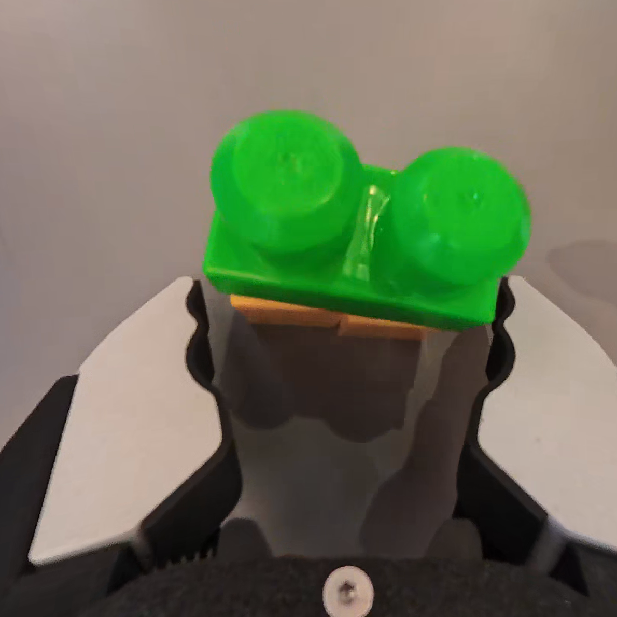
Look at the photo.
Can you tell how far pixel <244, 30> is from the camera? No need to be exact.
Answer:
17 centimeters
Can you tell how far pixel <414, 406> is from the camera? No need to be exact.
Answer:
15 centimeters
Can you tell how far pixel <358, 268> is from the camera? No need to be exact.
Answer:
9 centimeters
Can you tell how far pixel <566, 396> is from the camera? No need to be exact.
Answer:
8 centimeters
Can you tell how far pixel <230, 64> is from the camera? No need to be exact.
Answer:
17 centimeters
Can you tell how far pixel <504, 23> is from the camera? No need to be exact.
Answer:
17 centimeters
